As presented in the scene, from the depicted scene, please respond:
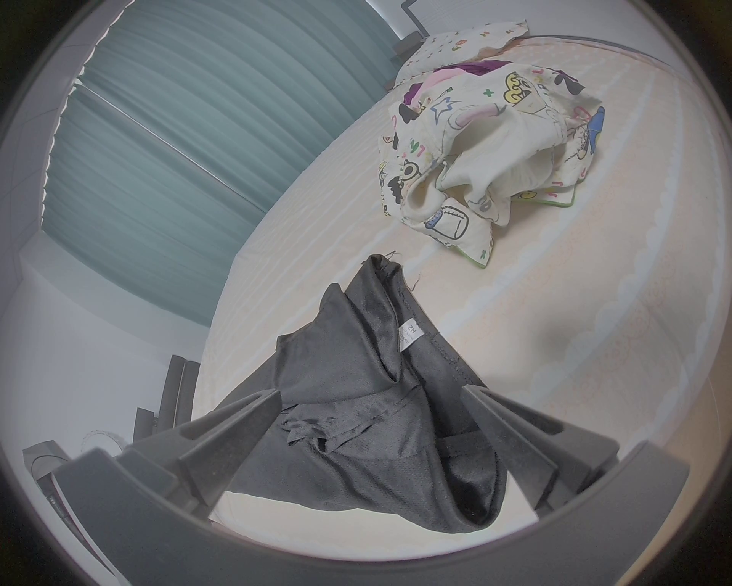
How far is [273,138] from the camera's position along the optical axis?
1.091 m

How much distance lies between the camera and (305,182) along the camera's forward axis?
0.793m

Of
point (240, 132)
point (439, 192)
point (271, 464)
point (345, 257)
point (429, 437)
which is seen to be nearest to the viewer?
point (429, 437)

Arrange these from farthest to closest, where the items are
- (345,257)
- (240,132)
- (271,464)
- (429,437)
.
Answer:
(240,132) > (345,257) > (271,464) > (429,437)

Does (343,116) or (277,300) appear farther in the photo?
(343,116)

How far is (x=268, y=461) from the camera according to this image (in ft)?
0.592

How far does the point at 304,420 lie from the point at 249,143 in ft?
5.437

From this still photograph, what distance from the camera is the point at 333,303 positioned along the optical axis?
21.7 centimetres

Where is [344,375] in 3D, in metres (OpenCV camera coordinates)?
(-0.018, 0.071, 0.166)

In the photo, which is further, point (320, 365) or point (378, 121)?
point (378, 121)

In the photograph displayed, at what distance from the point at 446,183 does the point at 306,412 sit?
0.797 ft

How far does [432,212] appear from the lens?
0.465 feet

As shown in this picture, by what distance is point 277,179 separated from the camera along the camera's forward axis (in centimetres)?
130.6

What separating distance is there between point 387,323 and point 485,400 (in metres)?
0.105

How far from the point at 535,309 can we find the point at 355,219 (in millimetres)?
286

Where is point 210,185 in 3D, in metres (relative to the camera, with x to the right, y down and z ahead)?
(-1.180, -0.822, 1.146)

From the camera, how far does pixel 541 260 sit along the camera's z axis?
0.393 ft

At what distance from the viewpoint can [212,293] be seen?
5.843ft

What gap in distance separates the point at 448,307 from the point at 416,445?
0.349ft

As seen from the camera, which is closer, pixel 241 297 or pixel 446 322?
pixel 446 322

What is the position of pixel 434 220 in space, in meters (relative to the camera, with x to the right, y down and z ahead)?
(0.052, -0.055, 0.138)

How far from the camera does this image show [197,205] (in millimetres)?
1195
